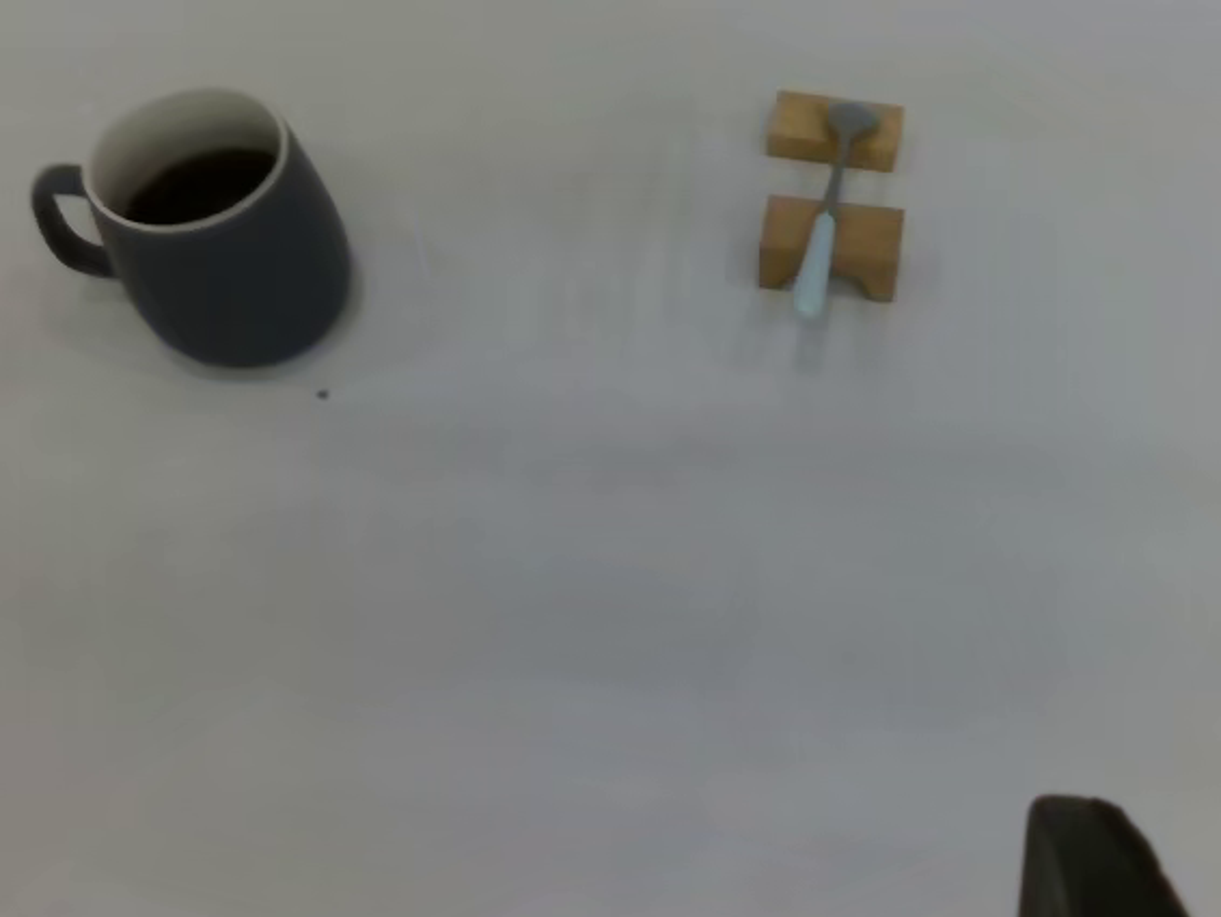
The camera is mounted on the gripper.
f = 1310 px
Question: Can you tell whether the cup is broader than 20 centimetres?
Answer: no

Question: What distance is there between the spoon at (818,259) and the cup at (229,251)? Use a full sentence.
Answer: The actual distance between the spoon and the cup is close to 23.9 centimetres.

